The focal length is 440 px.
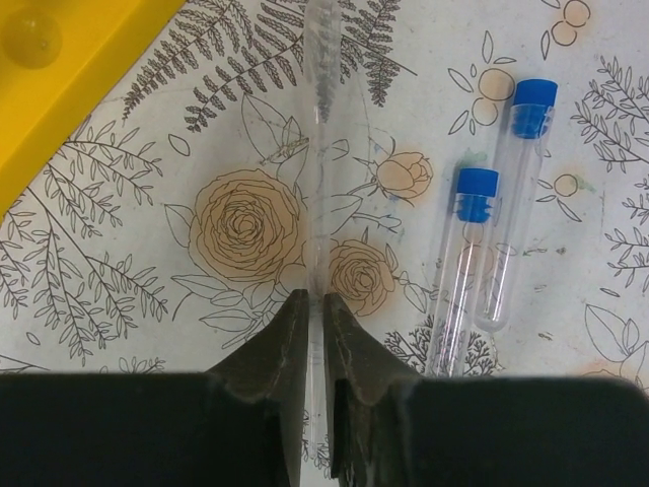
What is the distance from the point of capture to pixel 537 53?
0.15 metres

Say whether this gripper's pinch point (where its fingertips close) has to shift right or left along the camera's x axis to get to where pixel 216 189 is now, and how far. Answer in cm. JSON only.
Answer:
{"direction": "left", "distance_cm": 3.4}

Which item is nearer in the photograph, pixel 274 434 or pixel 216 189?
pixel 274 434

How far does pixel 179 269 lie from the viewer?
150 mm

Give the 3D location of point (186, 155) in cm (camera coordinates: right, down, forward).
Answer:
(-4.7, -3.0, 14.7)

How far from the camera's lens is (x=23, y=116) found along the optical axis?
13.0cm

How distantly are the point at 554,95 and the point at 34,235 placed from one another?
17.8 centimetres

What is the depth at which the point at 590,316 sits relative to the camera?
0.16 m

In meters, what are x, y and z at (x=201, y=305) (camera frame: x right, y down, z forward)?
(-0.043, 0.022, 0.151)

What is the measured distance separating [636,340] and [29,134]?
0.22 m

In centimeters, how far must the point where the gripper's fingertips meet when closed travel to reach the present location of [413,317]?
3.5

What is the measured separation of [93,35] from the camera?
129mm

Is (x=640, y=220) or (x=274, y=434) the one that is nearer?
(x=274, y=434)

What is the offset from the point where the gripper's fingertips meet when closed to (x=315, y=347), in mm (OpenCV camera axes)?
(0, 16, 4)

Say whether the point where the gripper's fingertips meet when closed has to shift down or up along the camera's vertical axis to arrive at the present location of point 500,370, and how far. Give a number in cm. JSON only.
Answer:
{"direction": "down", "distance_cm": 2.6}

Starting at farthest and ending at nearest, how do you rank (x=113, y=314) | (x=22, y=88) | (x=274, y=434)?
1. (x=113, y=314)
2. (x=22, y=88)
3. (x=274, y=434)

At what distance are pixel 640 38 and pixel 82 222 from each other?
0.663 ft

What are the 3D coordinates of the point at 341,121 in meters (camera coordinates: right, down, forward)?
(0.006, -0.041, 0.149)

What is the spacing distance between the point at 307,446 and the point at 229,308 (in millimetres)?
58

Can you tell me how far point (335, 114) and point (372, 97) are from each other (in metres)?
0.01

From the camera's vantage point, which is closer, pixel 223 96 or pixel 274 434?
pixel 274 434

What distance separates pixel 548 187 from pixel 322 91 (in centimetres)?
8.5

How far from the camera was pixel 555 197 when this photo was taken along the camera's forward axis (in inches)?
6.10

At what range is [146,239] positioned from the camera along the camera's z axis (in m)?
0.15

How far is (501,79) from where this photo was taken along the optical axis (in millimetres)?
151

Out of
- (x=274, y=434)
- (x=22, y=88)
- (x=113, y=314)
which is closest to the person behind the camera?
(x=274, y=434)

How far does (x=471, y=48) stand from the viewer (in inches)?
5.90
